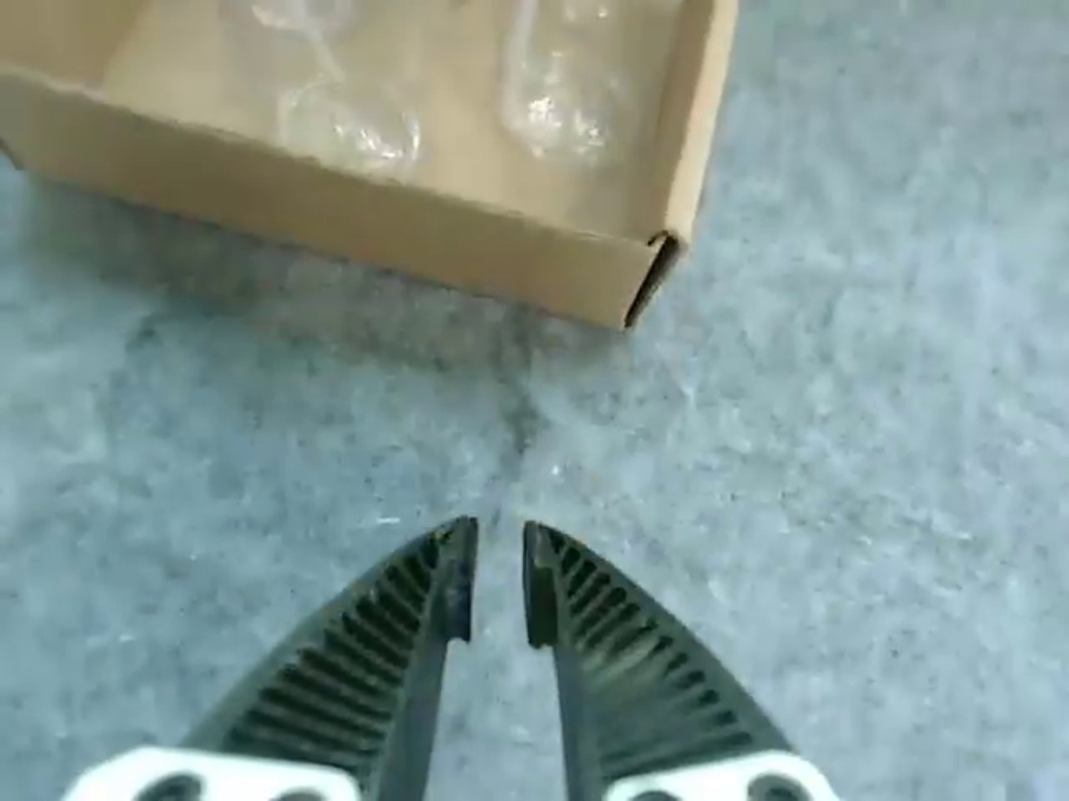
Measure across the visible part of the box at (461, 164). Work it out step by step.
True span: about 15.9 cm
Edges: (17, 164), (707, 164)
Span in pixels = 707 - 17 = 690 px
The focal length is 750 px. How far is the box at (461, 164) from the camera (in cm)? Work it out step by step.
Depth = focal length * true span / span in pixels = 750 * 15.9 / 690 = 17.3 cm
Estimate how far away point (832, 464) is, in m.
0.18
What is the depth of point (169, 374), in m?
0.17
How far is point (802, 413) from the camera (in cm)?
18.3
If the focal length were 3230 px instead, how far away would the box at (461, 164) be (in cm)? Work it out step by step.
Depth = focal length * true span / span in pixels = 3230 * 15.9 / 690 = 74.4 cm
